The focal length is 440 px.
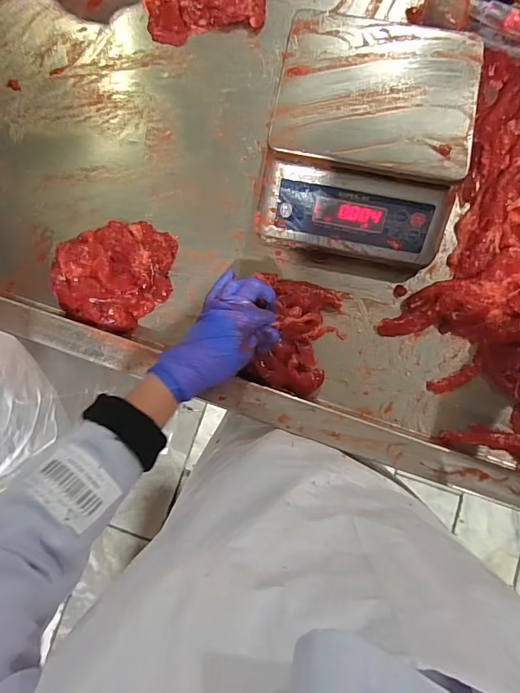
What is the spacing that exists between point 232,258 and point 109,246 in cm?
15.5

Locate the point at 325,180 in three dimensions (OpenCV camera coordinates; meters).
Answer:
(0.076, -0.194, 0.501)

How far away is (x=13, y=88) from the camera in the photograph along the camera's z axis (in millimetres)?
622

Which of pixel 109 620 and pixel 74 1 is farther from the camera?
pixel 74 1

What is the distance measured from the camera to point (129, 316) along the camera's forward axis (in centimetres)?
56.0

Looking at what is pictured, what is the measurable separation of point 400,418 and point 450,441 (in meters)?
0.07

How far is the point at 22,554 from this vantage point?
0.33 m

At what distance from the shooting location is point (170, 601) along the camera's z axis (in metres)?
0.20

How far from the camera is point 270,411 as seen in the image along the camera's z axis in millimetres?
515

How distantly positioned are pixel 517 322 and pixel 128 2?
27.89 inches

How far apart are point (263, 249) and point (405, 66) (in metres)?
0.27

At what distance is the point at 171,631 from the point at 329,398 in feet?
1.26

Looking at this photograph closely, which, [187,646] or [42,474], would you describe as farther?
[42,474]

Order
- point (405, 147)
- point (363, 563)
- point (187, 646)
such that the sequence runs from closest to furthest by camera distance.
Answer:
point (187, 646) < point (363, 563) < point (405, 147)

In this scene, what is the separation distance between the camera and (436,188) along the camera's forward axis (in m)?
0.49

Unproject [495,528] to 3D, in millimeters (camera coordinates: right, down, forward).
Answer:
(665, 510, 1258)

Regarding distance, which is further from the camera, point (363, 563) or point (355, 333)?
point (355, 333)

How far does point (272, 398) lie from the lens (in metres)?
0.52

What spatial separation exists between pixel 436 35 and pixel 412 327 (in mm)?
341

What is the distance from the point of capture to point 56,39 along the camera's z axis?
2.066ft

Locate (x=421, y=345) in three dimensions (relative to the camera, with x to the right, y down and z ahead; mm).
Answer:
(206, -2, 552)

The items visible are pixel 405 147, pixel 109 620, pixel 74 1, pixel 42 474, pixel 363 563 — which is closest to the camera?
pixel 109 620

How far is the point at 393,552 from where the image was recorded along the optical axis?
24.5cm
